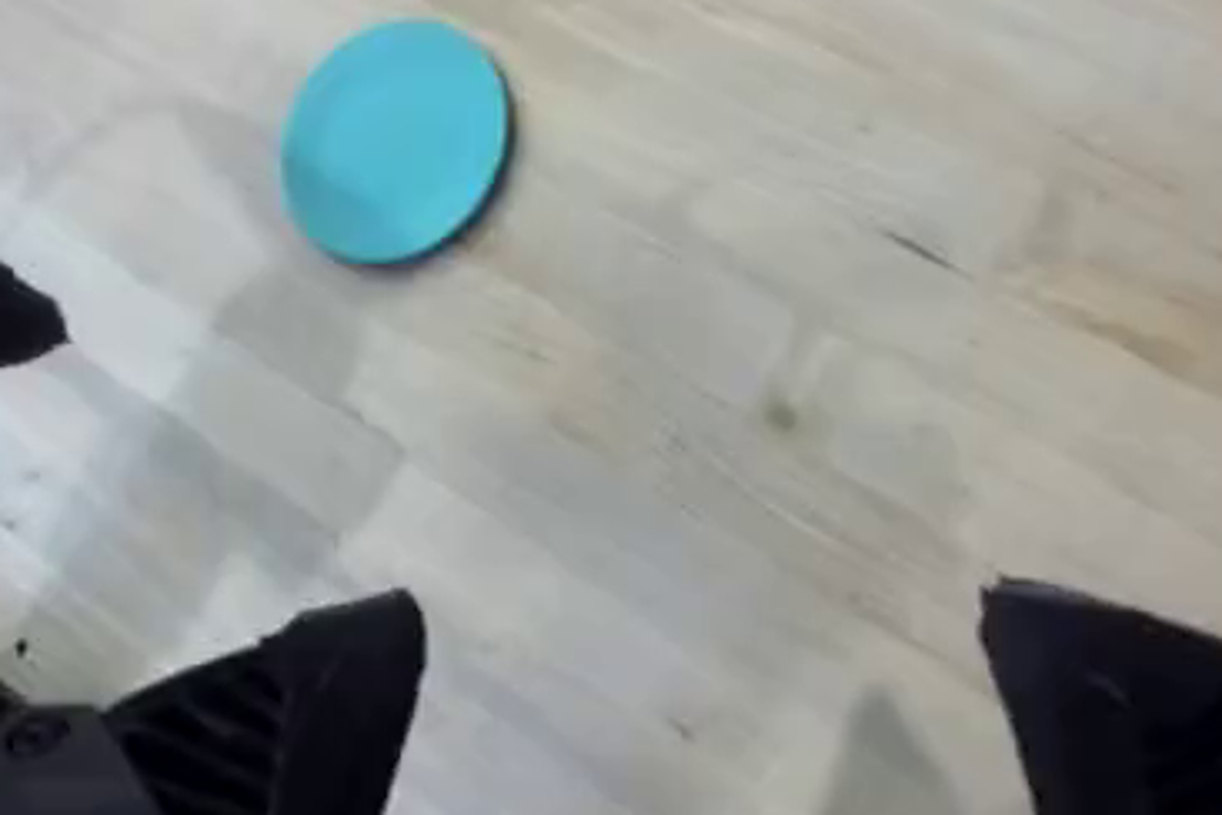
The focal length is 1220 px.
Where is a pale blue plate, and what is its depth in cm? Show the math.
Position in the image: (395, 145)
Edge pixels: (306, 232), (485, 53)
Size in the image = √((485 - 306)² + (232 - 53)²) = 253 px
Actual size ≈ 11.5 cm
Depth = focal length · actual size / size in the image = 1220 · 11.5 / 253 = 55.5 cm
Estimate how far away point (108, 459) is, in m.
0.583
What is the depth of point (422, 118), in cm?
55.2
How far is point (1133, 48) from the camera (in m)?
0.470
